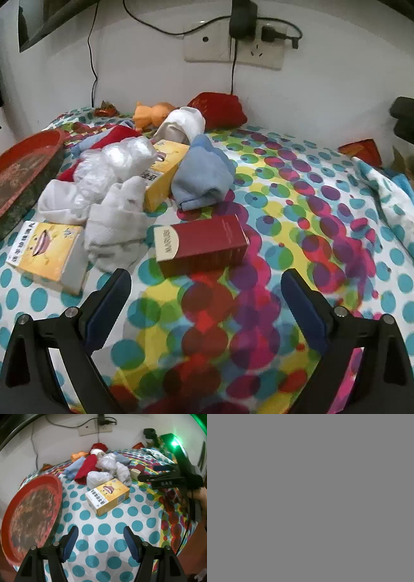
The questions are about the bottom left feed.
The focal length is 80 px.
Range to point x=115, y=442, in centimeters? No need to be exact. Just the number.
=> 40
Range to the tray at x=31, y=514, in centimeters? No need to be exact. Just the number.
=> 19
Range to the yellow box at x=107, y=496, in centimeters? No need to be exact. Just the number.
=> 17
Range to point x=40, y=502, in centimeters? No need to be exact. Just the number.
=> 21
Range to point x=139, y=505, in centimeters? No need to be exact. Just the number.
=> 18
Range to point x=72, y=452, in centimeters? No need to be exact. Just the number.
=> 38
